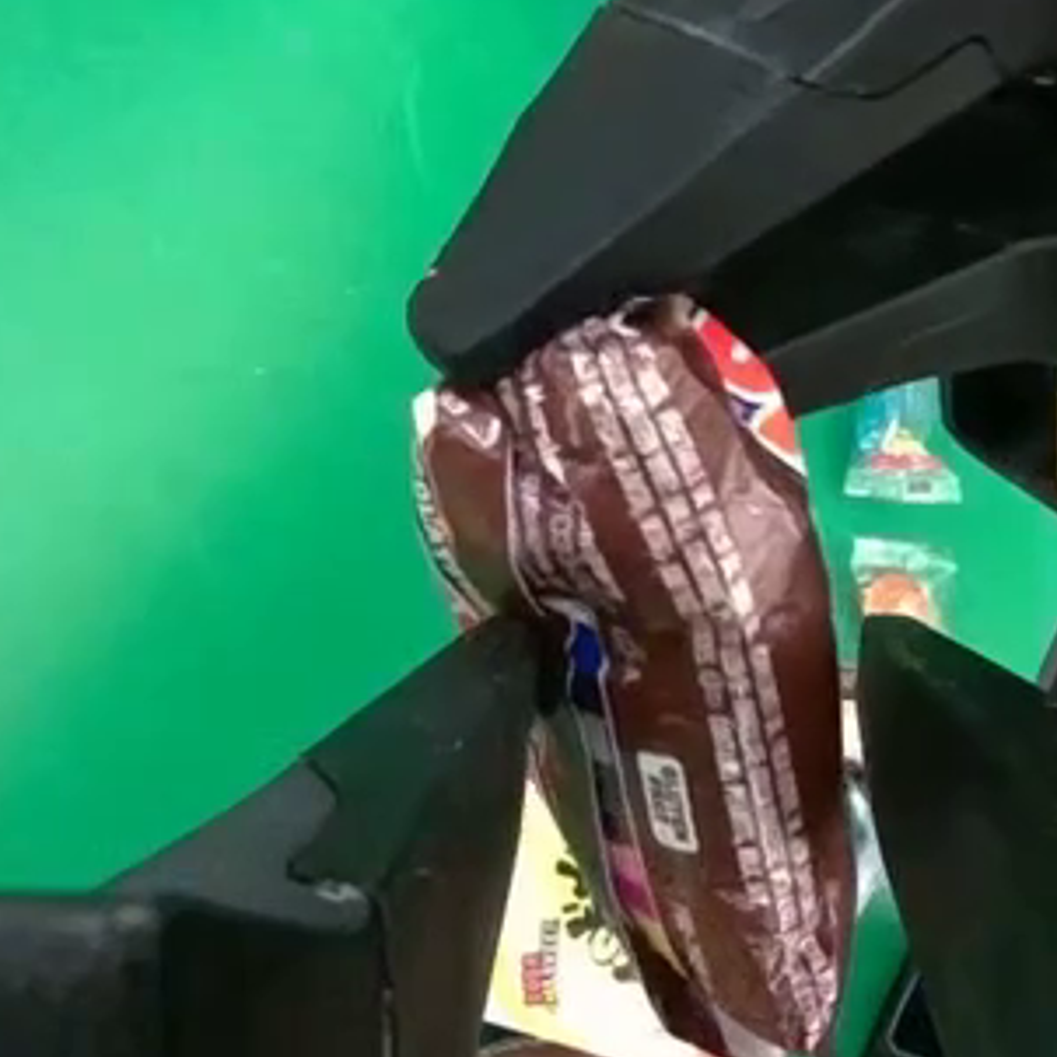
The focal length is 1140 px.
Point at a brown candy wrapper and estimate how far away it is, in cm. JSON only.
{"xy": [617, 526], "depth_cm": 9.3}
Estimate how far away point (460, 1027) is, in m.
0.078
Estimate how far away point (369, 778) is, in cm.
7.2
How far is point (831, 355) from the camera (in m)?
0.110
